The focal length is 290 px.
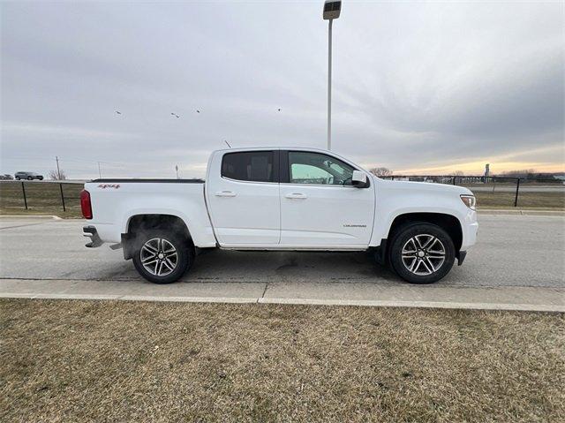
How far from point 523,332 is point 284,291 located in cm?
246

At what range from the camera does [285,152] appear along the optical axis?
4.18m

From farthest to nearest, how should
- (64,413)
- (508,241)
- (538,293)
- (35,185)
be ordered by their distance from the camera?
(35,185), (508,241), (538,293), (64,413)

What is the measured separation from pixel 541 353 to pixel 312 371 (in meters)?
1.90

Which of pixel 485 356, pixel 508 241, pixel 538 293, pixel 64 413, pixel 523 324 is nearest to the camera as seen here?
pixel 64 413

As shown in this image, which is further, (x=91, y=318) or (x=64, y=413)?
(x=91, y=318)

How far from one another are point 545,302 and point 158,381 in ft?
13.7

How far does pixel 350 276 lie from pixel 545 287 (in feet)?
8.40

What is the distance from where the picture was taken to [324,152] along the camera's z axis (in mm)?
4152

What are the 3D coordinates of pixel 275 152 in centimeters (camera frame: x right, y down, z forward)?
(-10, -85, 419)

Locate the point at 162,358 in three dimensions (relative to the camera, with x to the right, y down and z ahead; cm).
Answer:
(-98, 121, 238)

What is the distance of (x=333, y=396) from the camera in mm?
1991

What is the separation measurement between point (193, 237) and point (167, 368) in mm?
2059

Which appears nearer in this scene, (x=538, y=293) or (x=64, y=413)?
(x=64, y=413)

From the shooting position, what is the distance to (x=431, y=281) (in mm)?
4039

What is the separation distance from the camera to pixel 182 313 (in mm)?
3111

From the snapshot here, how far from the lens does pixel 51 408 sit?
1.91 meters

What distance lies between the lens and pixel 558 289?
12.7 feet

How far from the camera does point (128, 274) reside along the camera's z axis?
4.75 meters

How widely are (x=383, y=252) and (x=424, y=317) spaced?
4.20 ft

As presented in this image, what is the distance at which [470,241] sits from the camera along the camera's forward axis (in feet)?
13.2

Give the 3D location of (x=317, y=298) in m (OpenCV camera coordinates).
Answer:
(0.42, 1.06, 3.52)

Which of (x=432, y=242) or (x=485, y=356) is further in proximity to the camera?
(x=432, y=242)
